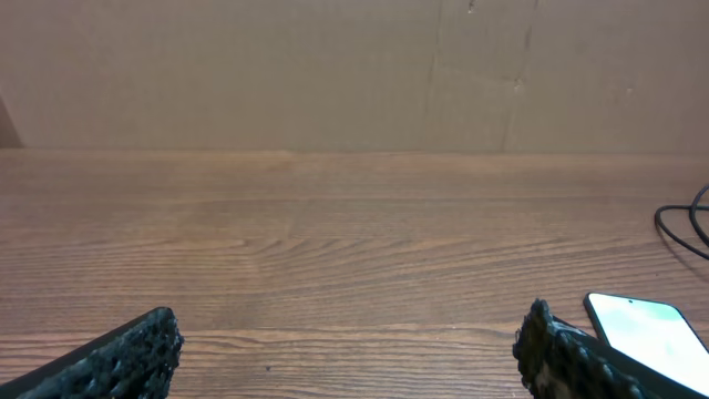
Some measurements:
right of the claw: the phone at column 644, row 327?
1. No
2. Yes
2
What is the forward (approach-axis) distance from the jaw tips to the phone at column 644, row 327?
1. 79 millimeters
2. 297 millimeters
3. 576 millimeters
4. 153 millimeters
4
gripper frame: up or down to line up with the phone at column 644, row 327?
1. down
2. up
1
